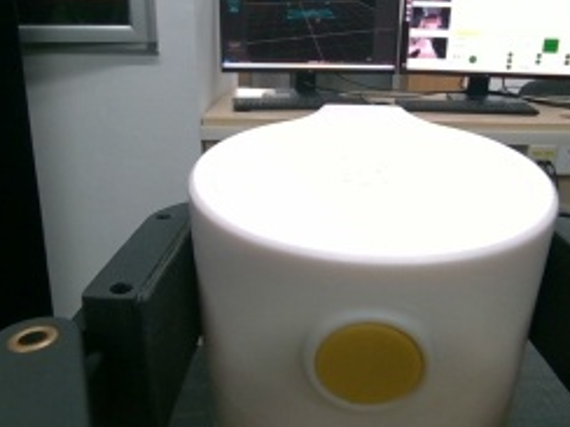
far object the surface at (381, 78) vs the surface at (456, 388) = The surface at (381, 78)
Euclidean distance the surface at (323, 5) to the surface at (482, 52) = 523 mm
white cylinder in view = Yes
